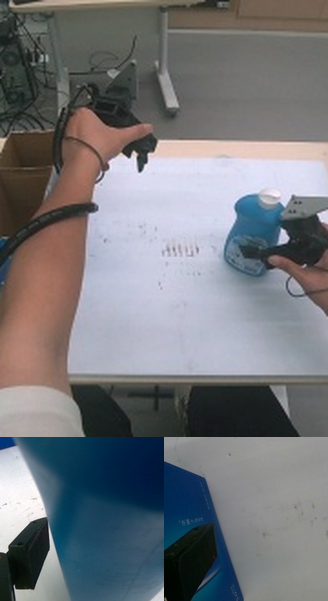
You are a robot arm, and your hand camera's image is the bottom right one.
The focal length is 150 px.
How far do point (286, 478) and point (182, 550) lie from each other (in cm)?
22.7

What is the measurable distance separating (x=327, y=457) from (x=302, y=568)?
0.21 meters

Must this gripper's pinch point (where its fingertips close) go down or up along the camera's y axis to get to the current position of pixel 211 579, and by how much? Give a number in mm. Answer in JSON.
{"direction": "down", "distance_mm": 73}

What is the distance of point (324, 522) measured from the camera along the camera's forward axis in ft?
0.82

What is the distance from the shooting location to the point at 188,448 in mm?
281

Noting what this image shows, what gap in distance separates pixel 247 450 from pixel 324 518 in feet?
0.59

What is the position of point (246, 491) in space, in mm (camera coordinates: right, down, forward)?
(1, -49, 271)

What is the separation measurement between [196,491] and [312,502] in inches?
7.58

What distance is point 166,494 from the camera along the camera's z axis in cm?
16.6

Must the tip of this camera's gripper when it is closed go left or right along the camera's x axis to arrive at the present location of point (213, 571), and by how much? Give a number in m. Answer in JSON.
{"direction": "left", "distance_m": 0.071}

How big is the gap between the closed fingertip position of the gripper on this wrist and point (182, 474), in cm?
16.1

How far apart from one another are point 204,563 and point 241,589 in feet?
0.79

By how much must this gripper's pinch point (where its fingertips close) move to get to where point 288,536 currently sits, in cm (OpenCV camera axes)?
(5.3, 2.5, 15.5)

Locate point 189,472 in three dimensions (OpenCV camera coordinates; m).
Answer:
(-0.081, -0.067, 0.230)

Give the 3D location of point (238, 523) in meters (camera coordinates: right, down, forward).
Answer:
(-0.013, 0.008, 0.280)

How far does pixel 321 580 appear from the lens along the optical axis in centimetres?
26.5

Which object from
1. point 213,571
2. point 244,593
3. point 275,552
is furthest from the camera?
point 244,593

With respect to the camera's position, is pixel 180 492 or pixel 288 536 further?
pixel 288 536

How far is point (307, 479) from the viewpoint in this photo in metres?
0.25

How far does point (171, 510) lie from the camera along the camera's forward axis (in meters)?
0.17

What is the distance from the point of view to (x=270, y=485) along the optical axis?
0.26 m

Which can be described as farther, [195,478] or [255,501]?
[255,501]

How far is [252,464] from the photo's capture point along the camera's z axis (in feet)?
0.86

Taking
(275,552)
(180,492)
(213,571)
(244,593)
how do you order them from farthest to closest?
1. (244,593)
2. (275,552)
3. (213,571)
4. (180,492)

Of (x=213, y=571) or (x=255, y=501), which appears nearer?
(x=213, y=571)

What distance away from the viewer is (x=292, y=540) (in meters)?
0.27

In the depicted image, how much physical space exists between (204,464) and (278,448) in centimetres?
13.5
